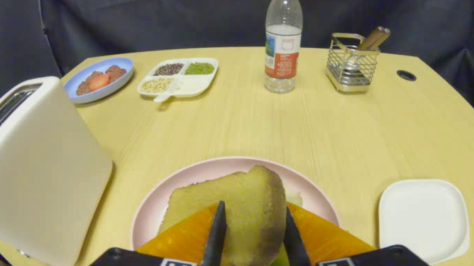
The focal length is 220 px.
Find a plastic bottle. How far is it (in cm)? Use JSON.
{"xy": [283, 23], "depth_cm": 34.3}
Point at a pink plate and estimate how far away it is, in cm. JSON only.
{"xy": [215, 167], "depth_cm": 25.6}
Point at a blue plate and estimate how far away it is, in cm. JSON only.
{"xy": [120, 61], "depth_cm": 52.7}
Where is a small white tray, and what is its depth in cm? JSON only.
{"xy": [422, 210], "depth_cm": 19.3}
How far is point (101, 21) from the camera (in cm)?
61.7
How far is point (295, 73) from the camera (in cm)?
42.3
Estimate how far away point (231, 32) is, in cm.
72.0
